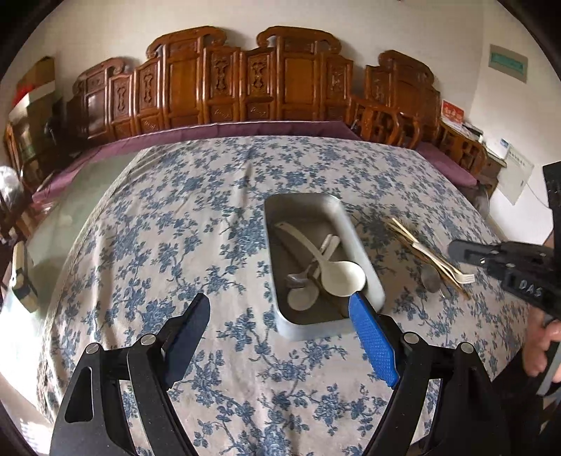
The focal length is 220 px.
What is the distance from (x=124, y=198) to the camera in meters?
0.405

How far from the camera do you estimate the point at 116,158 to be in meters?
0.566

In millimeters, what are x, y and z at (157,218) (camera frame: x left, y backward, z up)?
(232, -361, 39)

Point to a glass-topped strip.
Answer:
(67,218)

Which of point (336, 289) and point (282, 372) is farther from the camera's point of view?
point (336, 289)

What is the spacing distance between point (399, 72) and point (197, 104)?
1.386 meters

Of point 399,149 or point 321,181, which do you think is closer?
point 321,181

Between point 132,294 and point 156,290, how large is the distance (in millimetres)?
42

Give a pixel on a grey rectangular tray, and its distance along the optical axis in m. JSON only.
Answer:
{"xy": [363, 256], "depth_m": 0.262}

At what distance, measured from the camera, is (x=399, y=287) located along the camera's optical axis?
0.940 feet

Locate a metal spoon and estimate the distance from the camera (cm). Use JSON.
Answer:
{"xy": [430, 279], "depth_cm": 29.4}

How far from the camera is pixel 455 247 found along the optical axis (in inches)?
5.89

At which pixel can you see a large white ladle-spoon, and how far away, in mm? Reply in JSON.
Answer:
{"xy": [342, 277], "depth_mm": 274}

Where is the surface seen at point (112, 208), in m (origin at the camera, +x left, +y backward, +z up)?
(0.381, -0.379, 0.068)

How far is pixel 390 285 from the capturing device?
290mm

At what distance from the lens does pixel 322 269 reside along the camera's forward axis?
0.947 feet

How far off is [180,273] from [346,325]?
23.1cm

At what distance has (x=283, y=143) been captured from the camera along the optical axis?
618mm

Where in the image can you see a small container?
[21,277]

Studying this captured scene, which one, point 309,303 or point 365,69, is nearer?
point 309,303

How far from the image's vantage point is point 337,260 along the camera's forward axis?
1.030 ft

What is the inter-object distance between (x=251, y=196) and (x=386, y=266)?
0.279 m
